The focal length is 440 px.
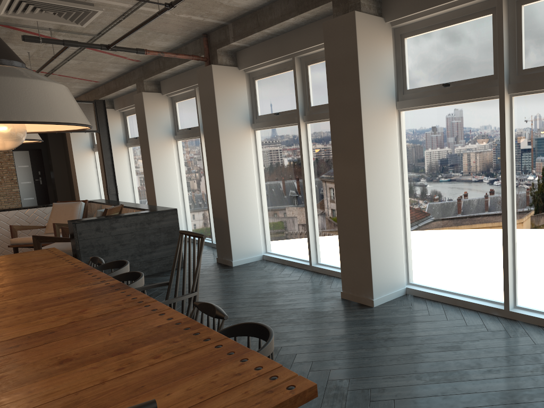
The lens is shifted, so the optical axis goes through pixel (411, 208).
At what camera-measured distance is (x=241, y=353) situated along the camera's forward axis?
1534mm

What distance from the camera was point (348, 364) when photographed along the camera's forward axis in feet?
10.1

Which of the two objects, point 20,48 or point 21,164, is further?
point 21,164

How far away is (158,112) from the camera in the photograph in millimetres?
7777

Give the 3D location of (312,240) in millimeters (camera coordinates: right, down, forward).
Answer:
(-1255, 408, 5548)

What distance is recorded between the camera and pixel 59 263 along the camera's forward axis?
312 cm

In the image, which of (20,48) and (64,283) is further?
(20,48)

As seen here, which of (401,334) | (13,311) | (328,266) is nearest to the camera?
(13,311)

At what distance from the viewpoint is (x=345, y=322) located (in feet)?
12.5

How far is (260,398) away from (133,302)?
4.32 ft

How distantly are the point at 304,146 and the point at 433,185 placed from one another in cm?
200

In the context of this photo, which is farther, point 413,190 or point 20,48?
point 20,48

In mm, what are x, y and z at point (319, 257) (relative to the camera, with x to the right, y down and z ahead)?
(-1180, 621, 5606)

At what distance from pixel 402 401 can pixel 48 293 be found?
2.04 m

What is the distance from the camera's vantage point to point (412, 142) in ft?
14.1

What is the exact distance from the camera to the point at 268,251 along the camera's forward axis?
253 inches

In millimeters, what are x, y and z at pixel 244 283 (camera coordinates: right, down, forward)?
(-1962, 883, 5168)

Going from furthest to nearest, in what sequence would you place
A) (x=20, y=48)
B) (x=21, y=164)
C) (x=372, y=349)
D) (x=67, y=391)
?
(x=21, y=164), (x=20, y=48), (x=372, y=349), (x=67, y=391)

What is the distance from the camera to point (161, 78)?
752 cm

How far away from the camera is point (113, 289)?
7.86ft

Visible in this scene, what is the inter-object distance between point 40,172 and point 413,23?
15152mm

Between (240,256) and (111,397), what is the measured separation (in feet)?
16.6

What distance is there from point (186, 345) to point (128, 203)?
264 inches
